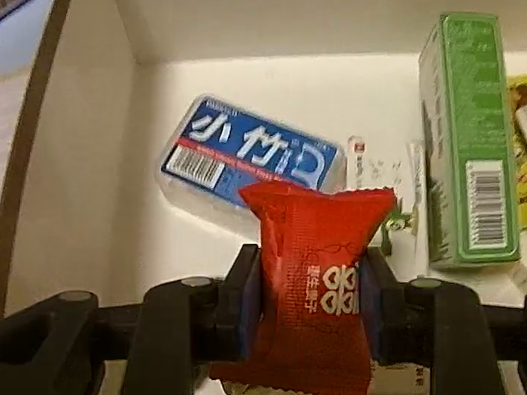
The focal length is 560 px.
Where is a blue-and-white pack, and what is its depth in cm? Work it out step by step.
Position in the image: (222, 146)
Endpoints: (230, 225), (271, 119)
Size in the image = √((271 − 230)² + (225 − 119)²) = 114 px
Actual size ≈ 5.6 cm
Depth = focal length × actual size / size in the image = 560 × 5.6 / 114 = 27.5 cm
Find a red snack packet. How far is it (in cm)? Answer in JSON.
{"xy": [309, 345], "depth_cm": 14.0}
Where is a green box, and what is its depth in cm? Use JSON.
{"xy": [461, 66], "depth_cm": 24.0}
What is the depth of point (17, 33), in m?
0.347
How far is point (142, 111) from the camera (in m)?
0.311
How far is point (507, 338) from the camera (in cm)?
9.4
